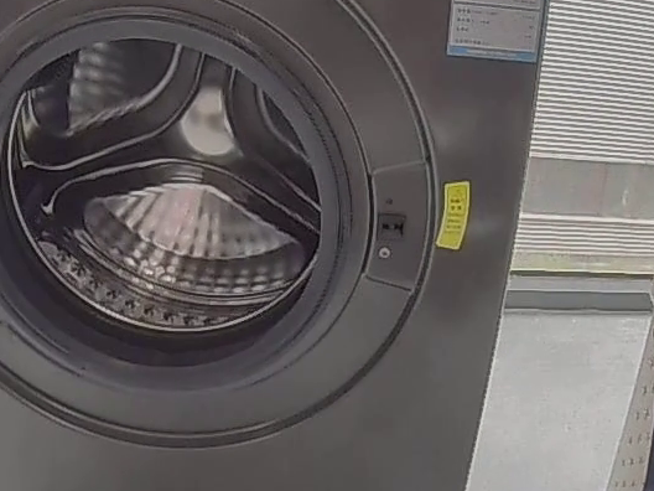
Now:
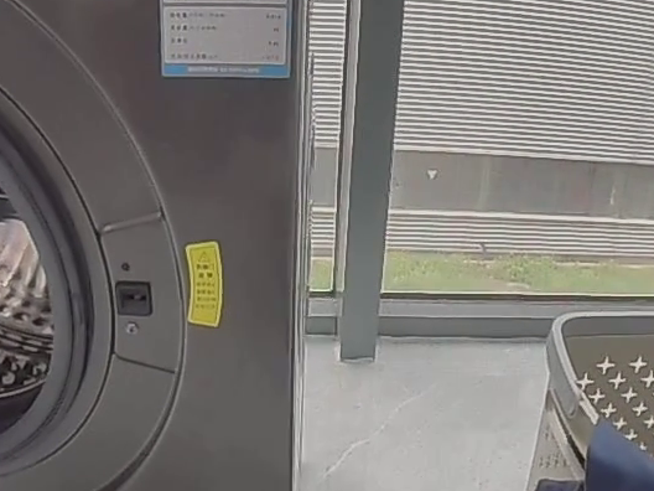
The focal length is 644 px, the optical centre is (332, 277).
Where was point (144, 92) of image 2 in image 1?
[429, 64]
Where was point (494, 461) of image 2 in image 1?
[579, 409]
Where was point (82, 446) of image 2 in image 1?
[318, 359]
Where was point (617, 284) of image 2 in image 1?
out of view
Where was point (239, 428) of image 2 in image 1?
[457, 336]
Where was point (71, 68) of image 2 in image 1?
[373, 44]
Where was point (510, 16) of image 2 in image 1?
[581, 20]
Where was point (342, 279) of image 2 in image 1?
hidden
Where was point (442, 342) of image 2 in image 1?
[515, 313]
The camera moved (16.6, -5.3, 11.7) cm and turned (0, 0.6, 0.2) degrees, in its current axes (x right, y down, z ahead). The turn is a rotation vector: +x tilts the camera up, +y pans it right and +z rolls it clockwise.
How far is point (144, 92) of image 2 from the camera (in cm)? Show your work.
Match in image 1: (429, 64)
Lens distortion: too large to triangulate
Depth ~ 33.0 cm
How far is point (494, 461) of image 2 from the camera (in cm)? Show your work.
Match in image 1: (579, 409)
Lens distortion: too large to triangulate
Depth ~ 95.2 cm
